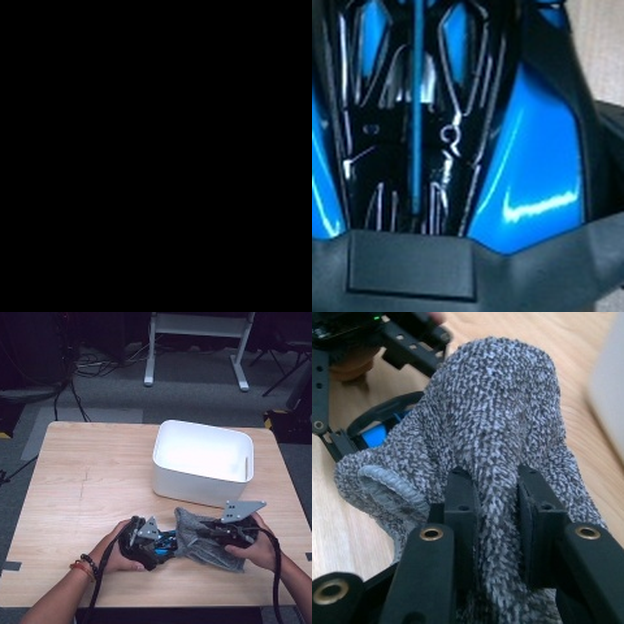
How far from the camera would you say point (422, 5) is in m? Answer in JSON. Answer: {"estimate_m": 0.082}
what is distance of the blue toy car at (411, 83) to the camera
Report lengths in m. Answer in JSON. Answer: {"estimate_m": 0.078}
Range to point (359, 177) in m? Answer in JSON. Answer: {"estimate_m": 0.071}
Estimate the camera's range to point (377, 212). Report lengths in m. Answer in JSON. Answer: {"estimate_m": 0.070}
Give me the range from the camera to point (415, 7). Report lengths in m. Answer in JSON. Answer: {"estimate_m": 0.082}
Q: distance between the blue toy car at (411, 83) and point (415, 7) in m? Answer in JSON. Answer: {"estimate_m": 0.014}
